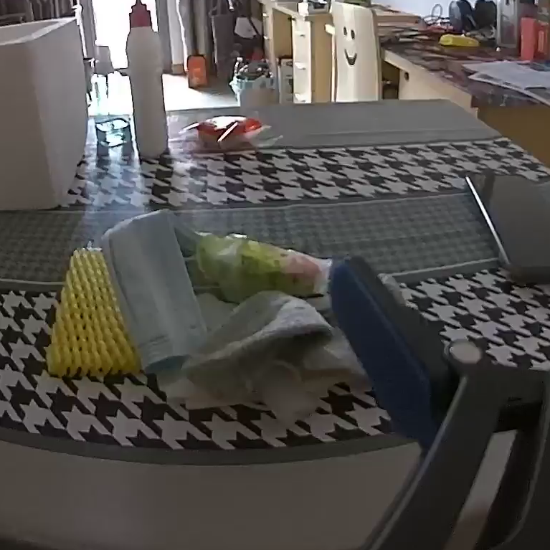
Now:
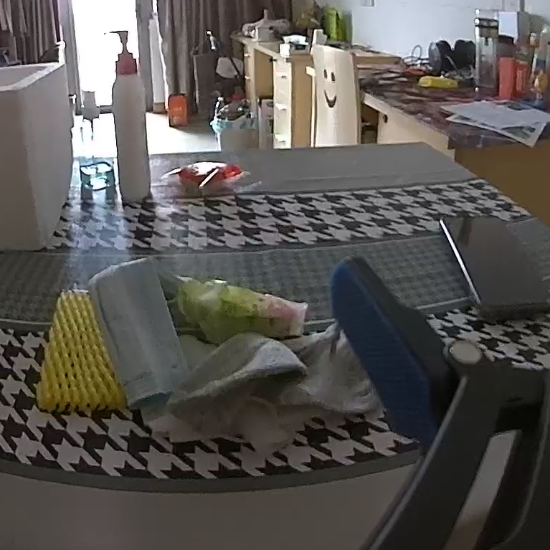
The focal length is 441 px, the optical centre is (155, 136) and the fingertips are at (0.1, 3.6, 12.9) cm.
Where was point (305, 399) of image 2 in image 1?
[331, 363]
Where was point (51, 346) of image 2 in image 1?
[63, 307]
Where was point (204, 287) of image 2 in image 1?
[224, 242]
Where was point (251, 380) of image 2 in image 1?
[273, 342]
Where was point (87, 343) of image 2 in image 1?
[101, 303]
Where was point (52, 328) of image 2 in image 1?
[64, 288]
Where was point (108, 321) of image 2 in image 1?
[122, 281]
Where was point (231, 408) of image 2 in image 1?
[252, 372]
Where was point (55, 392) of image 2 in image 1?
[66, 356]
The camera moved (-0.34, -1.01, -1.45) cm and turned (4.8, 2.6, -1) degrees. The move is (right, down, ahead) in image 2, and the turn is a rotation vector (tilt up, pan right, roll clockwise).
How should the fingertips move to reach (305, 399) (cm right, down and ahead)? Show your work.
Same point in image 1: (331, 363)
Lens distortion: too large to triangulate
Depth by eye ≈ 18.5 cm
Right of the camera ≈ 7.6 cm
Down from the camera ≈ 13.4 cm
Offset = (right, down, depth) - fingertips = (7.6, 13.4, 18.5) - (0.1, 3.6, 12.9) = (7.5, 9.8, 5.6) cm
Would the fingertips close on that exact spot? no
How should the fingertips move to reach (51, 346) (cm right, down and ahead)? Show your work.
Same point in image 1: (63, 307)
Lens distortion: too large to triangulate
Depth by eye ≈ 25.7 cm
Right of the camera ≈ -6.8 cm
Down from the camera ≈ 13.7 cm
Offset = (right, down, depth) - fingertips = (-6.8, 13.7, 25.7) - (0.1, 3.6, 12.9) = (-6.9, 10.1, 12.8) cm
Would the fingertips close on that exact spot? no
